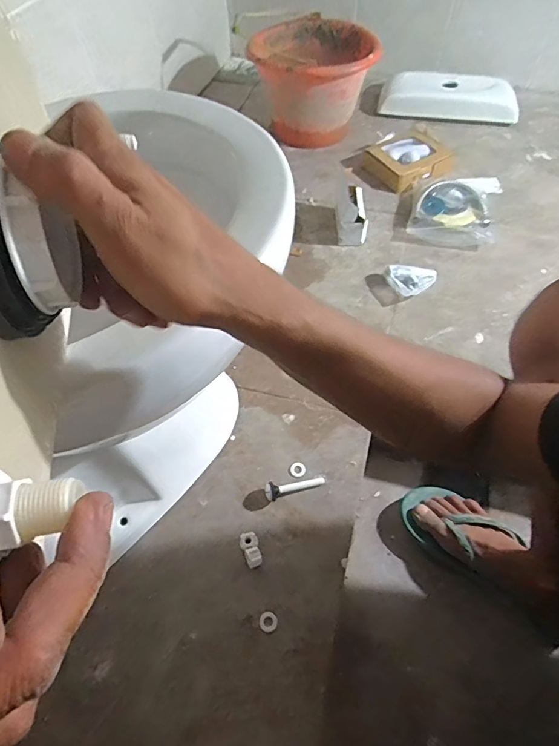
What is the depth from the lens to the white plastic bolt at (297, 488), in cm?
60.4
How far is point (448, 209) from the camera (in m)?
0.894
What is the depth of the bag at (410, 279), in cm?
79.6
